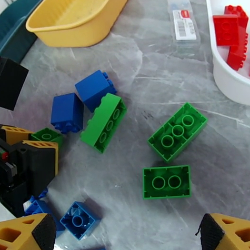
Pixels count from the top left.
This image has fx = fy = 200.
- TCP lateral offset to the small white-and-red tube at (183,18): right: 8.8cm
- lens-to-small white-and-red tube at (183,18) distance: 27.3cm
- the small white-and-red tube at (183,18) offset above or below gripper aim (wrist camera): up: 11.0cm
